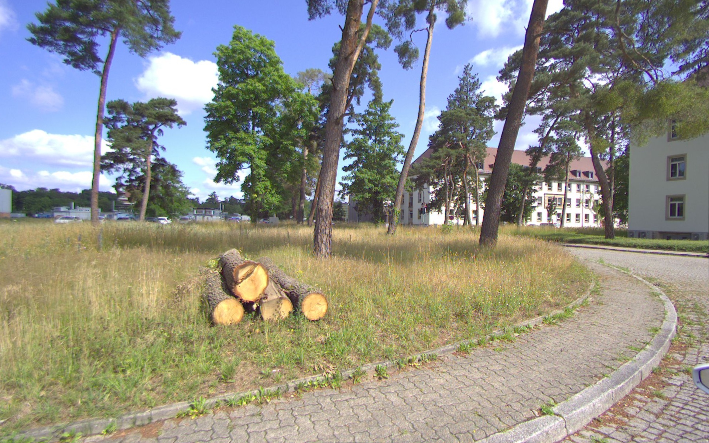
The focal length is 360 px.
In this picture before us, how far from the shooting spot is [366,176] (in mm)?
35249

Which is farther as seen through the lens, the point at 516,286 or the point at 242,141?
the point at 242,141

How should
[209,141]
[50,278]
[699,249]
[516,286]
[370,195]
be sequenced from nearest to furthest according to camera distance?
[50,278], [516,286], [699,249], [209,141], [370,195]

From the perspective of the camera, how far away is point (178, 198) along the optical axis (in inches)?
2359

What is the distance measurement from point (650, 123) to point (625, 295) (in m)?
4.63

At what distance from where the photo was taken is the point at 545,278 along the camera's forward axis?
285 inches

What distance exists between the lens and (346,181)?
39279 millimetres

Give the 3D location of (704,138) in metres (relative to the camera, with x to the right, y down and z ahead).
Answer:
(29.75, -7.03, 31.13)

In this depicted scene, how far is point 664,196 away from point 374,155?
90.3 feet

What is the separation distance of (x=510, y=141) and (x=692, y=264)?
883 centimetres

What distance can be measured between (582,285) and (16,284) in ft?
31.2

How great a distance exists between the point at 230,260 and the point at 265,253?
313cm

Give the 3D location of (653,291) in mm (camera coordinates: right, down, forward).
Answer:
(6479, 1401, 7941)

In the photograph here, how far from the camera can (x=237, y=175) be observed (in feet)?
114

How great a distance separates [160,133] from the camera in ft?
132

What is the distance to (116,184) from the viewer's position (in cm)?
3708

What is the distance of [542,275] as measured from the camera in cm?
740

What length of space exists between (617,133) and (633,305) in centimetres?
532

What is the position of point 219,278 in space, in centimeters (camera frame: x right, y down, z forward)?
(-191, 72, 504)

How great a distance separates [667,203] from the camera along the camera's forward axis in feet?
121

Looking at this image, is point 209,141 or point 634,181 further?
point 634,181

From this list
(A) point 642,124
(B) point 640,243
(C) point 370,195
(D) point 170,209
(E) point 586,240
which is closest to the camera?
(A) point 642,124
